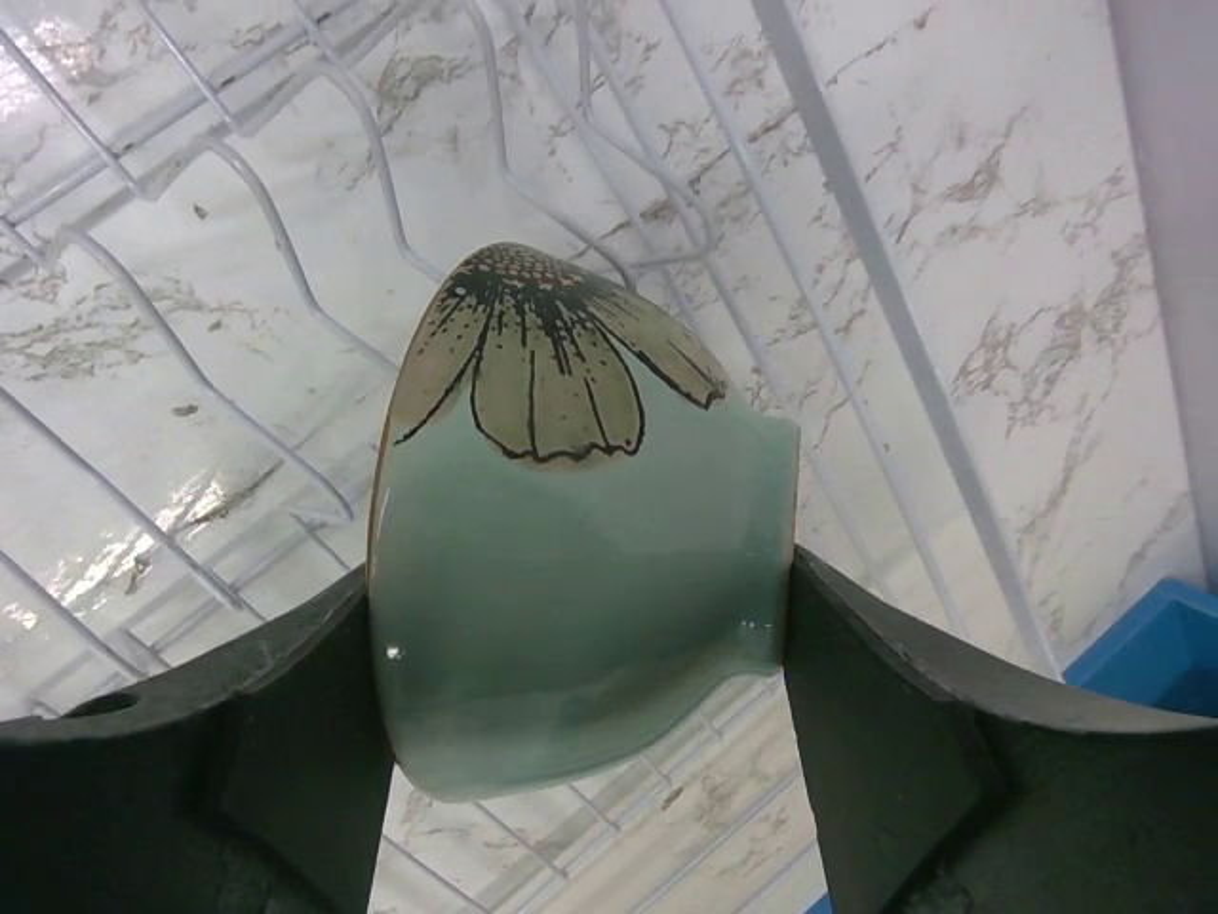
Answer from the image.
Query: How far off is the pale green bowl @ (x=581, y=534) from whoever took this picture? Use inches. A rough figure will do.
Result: 5 inches.
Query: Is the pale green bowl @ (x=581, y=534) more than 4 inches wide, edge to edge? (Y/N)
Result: N.
